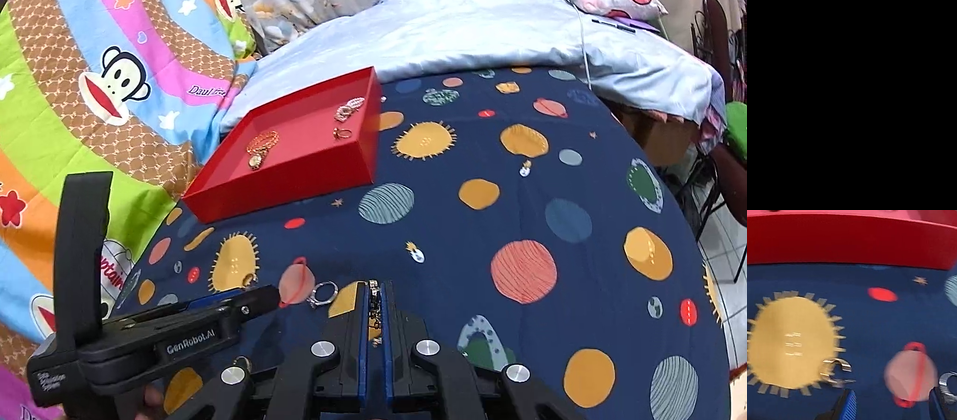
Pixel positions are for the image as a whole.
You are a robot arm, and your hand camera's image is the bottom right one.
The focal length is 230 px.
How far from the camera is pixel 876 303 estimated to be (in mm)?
170

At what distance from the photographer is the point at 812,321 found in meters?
0.152

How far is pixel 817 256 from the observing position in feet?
0.609

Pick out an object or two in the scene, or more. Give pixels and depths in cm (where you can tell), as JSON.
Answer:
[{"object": "silver ring", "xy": [951, 386]}, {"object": "red tray", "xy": [824, 241], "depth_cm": 17.2}, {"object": "gold earring", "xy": [837, 371], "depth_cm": 14.1}]

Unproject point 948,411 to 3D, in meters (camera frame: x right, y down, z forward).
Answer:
(0.041, 0.042, 0.087)

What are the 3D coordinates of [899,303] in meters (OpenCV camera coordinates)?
(0.036, -0.009, 0.175)

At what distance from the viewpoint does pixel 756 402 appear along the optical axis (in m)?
0.124

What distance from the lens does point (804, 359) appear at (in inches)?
5.64

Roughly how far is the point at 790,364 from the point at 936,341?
0.104 metres

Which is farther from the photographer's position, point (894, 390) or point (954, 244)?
point (954, 244)

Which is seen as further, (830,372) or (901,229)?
(901,229)

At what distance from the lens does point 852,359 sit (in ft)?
0.480

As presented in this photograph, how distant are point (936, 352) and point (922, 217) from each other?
0.601 ft

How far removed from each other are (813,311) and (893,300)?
0.062 m

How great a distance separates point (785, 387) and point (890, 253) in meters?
0.133

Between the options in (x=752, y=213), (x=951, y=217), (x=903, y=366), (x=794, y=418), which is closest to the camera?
(x=794, y=418)

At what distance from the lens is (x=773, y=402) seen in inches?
4.96

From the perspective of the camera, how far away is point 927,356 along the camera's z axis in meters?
0.153
